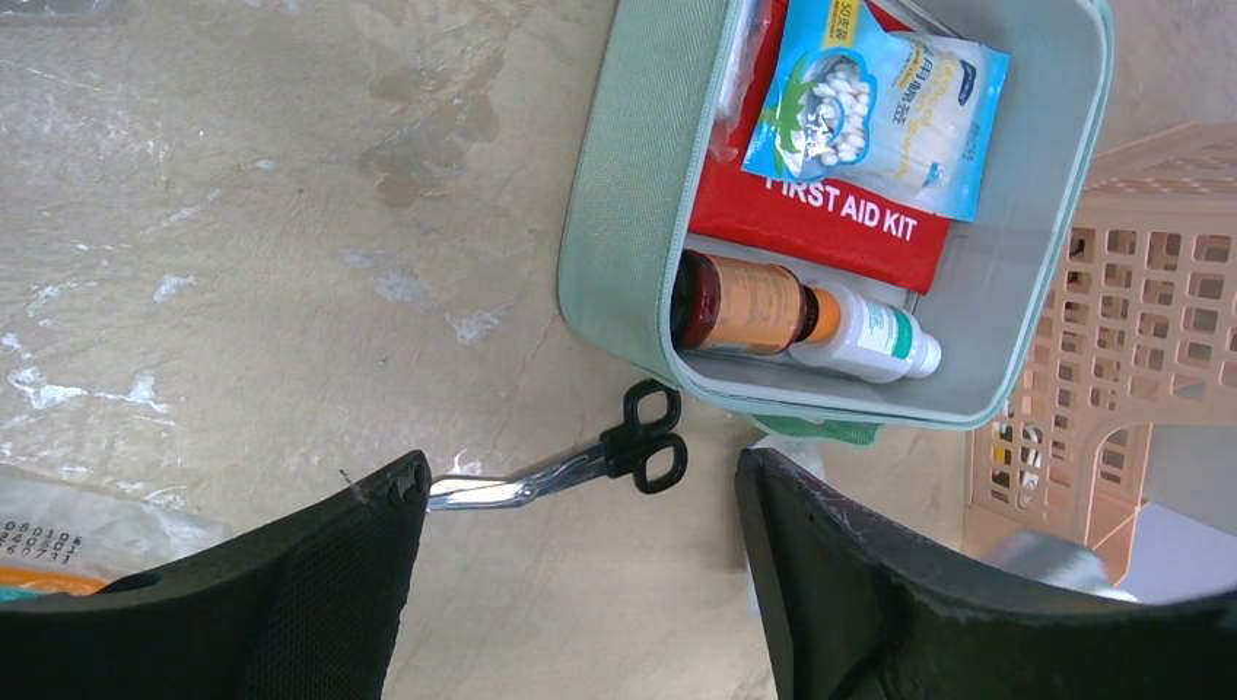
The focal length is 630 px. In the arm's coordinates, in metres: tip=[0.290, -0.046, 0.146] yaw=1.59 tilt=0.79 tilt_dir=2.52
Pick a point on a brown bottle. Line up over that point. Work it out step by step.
Brown bottle: pixel (744, 309)
Spot straight below the gripper: (441, 352)
Offset right in the picture ≈ 0.117 m
Offset up in the picture ≈ 0.016 m
Picture right, in the arm's axes = (cos(yaw), sin(yaw)) = (cos(1.59), sin(1.59)) = (-0.019, 1.000)
Picture up, in the arm's axes = (-sin(yaw), cos(yaw)) = (-1.000, -0.019)
Move = offset right × picture right + offset up × picture up = 0.117 × (-0.019, 1.000) + 0.016 × (-1.000, -0.019) = (-0.018, 0.117) m
New position = tip + move = (0.290, -0.046) + (-0.018, 0.117) = (0.272, 0.071) m
Distance to move = √((-0.018)² + 0.117²) = 0.118 m
Already lined up (within 0.02 m)? 0.118 ≥ 0.02, so no
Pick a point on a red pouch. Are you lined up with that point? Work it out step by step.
Red pouch: pixel (830, 225)
Spot straight below the gripper: (441, 352)
Offset right in the picture ≈ 0.199 m
Offset up in the picture ≈ 0.050 m
Picture right, in the arm's axes = (cos(yaw), sin(yaw)) = (cos(1.59), sin(1.59)) = (-0.019, 1.000)
Picture up, in the arm's axes = (-sin(yaw), cos(yaw)) = (-1.000, -0.019)
Move = offset right × picture right + offset up × picture up = 0.199 × (-0.019, 1.000) + 0.050 × (-1.000, -0.019) = (-0.054, 0.198) m
New position = tip + move = (0.290, -0.046) + (-0.054, 0.198) = (0.236, 0.152) m
Distance to move = √((-0.054)² + 0.198²) = 0.205 m
Lined up (within 0.02 m)? 0.205 ≥ 0.02, so no
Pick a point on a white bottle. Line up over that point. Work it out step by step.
White bottle: pixel (878, 349)
Spot straight below the gripper: (441, 352)
Offset right in the picture ≈ 0.212 m
Offset up in the picture ≈ -0.012 m
Picture right, in the arm's axes = (cos(yaw), sin(yaw)) = (cos(1.59), sin(1.59)) = (-0.019, 1.000)
Picture up, in the arm's axes = (-sin(yaw), cos(yaw)) = (-1.000, -0.019)
Move = offset right × picture right + offset up × picture up = 0.212 × (-0.019, 1.000) + (-0.012) × (-1.000, -0.019) = (0.008, 0.212) m
New position = tip + move = (0.290, -0.046) + (0.008, 0.212) = (0.298, 0.166) m
Distance to move = √(0.008² + 0.212²) = 0.212 m
Already lined up (within 0.02 m)? 0.212 ≥ 0.02, so no
